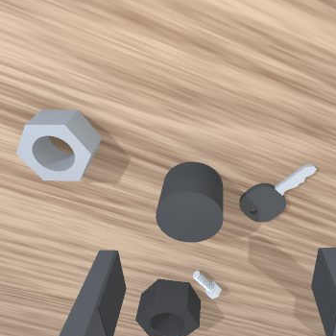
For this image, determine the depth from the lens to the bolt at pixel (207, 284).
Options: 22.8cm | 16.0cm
22.8cm

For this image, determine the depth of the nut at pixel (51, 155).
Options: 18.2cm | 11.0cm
18.2cm

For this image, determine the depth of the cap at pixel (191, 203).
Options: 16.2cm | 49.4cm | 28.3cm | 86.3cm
16.2cm

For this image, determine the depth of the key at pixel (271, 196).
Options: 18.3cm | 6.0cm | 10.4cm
18.3cm

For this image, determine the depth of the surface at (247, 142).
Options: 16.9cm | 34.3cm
16.9cm

